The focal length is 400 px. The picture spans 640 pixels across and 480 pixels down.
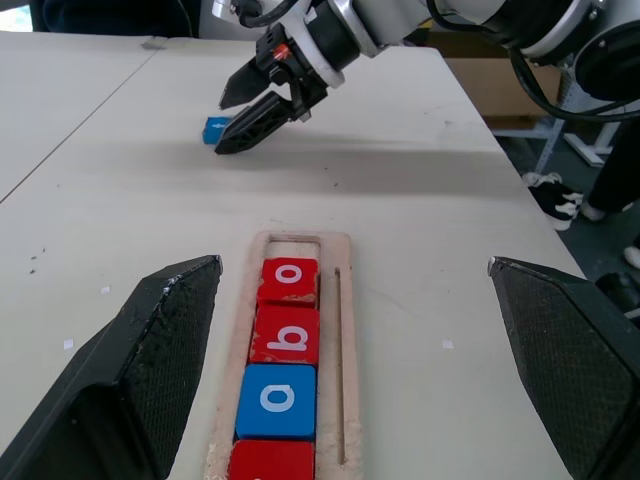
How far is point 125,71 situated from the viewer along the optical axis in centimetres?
45.9

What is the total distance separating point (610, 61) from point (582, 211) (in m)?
1.387

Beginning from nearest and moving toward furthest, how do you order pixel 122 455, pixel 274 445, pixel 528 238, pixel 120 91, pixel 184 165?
1. pixel 122 455
2. pixel 274 445
3. pixel 528 238
4. pixel 184 165
5. pixel 120 91

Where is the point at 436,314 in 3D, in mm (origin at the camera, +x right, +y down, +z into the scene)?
(63, 39, 214)

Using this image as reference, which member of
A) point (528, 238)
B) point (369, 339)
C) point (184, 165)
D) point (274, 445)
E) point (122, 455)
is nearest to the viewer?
point (122, 455)

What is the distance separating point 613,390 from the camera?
0.200 feet

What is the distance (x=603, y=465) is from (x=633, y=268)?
152.8 cm

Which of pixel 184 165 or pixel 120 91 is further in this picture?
pixel 120 91

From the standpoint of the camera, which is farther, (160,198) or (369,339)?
(160,198)

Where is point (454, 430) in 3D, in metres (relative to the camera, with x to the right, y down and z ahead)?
(0.057, 0.079, 0.166)

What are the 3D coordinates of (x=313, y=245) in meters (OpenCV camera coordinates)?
(-0.004, 0.001, 0.246)

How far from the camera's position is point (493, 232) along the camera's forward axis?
0.269m

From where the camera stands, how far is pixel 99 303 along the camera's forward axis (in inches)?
8.00

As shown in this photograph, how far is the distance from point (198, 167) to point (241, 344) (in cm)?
17.0

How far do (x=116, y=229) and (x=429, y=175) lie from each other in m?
0.233

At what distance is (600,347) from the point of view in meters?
0.064

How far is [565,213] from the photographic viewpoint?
1332mm

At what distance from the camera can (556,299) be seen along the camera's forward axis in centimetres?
7.5

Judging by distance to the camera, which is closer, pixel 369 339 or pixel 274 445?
pixel 274 445

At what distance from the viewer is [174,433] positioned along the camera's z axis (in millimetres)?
74

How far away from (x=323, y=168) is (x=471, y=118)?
0.191m

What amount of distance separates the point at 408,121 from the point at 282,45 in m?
0.163

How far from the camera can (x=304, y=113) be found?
1.022 ft
